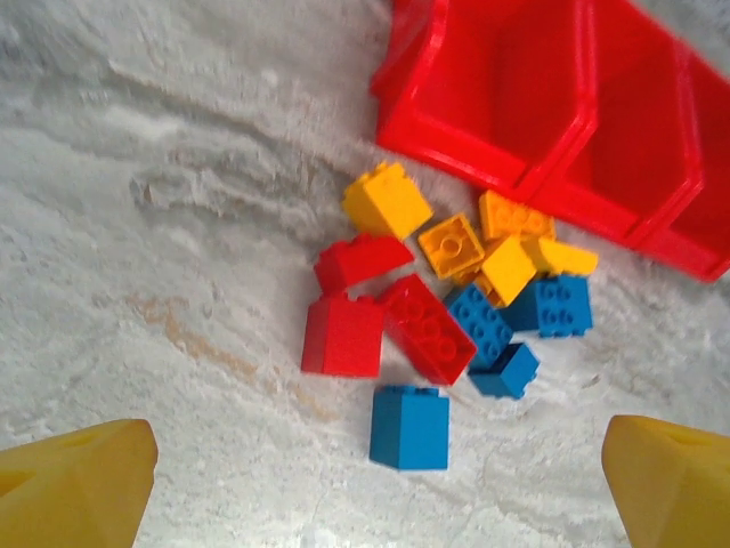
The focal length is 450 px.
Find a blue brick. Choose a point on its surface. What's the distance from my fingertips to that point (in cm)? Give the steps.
Where the fingertips would meet: pixel (376, 443), depth ≈ 9.3 cm
Blue brick: pixel (408, 428), depth ≈ 23.4 cm
Forward = object depth − fingertip depth = 23.4 − 9.3 = 14.1 cm
Right of the fingertips ≈ 1.9 cm
Down from the fingertips ≈ 4.6 cm
Straight-line distance = √(forward² + right² + down²) = √(14.1² + 1.9² + 4.6²) = 15.0 cm
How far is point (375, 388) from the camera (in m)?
0.26
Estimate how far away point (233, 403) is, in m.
0.23
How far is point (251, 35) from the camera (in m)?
0.27
